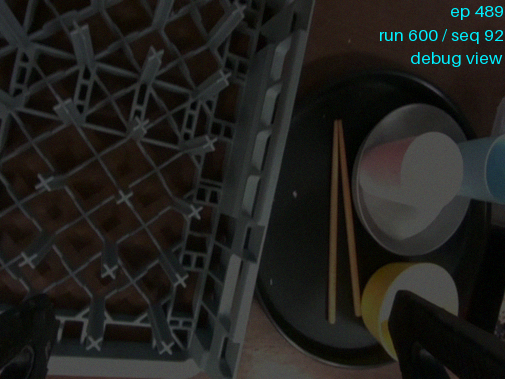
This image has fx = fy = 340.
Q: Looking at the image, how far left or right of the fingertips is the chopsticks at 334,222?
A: right 5.0 inches
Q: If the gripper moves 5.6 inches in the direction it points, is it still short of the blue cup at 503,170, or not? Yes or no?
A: yes
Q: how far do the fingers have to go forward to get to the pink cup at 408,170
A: roughly 10.2 inches
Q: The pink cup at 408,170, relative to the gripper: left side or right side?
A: right
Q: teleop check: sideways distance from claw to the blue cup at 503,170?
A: right 12.3 inches
